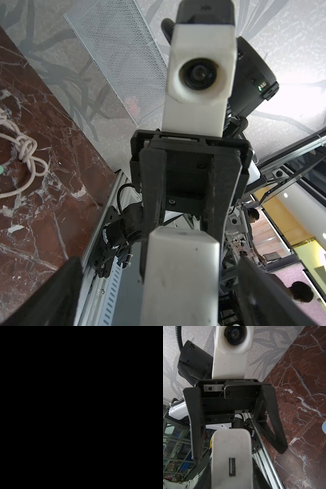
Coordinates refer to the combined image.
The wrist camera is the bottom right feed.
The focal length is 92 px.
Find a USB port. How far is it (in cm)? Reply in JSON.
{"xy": [232, 467], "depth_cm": 7.1}
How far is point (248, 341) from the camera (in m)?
0.09
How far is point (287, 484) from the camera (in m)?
0.31
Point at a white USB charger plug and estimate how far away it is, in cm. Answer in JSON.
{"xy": [231, 445], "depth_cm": 7.3}
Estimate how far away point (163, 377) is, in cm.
60.2
